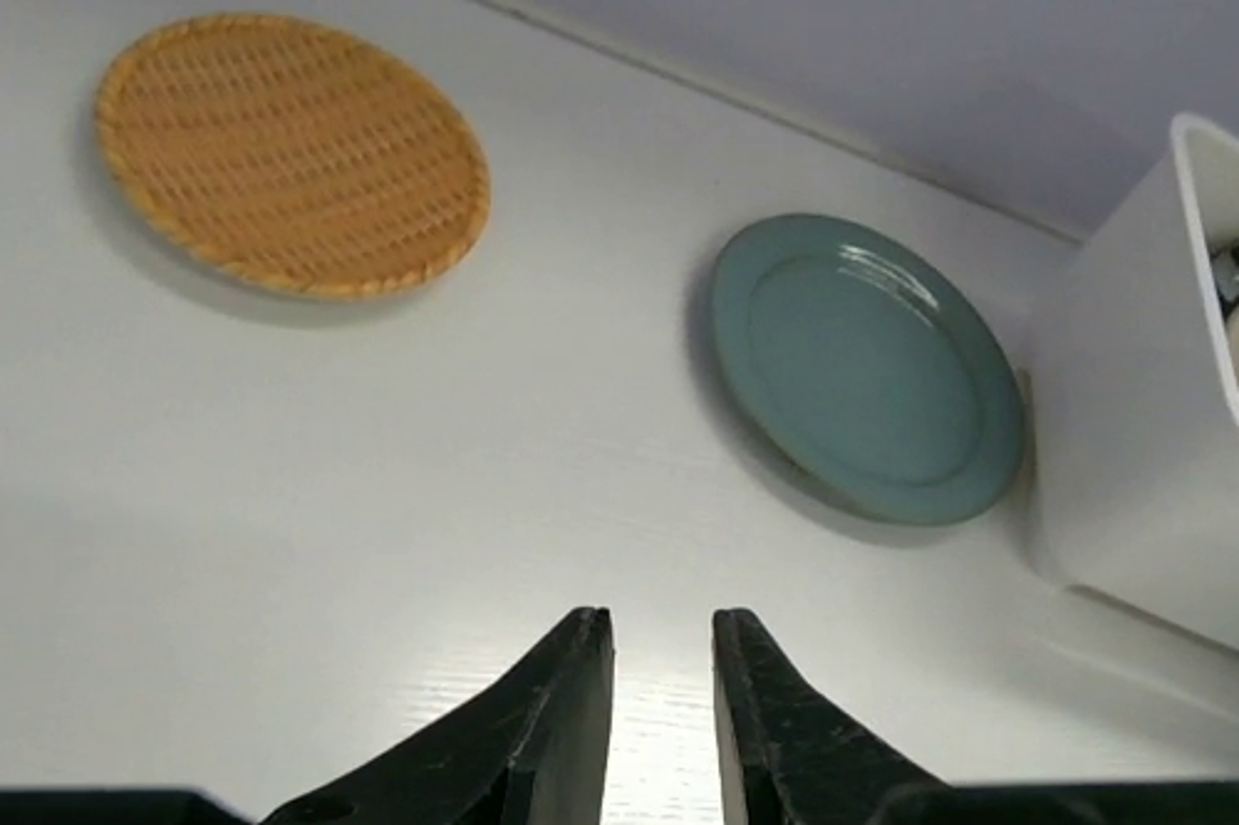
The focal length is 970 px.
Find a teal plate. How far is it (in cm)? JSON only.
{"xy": [856, 355], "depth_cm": 58.5}
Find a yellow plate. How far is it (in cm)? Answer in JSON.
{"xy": [283, 147], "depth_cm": 47.1}
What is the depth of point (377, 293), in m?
0.441
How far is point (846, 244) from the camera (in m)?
0.618
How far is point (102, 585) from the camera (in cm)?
34.8
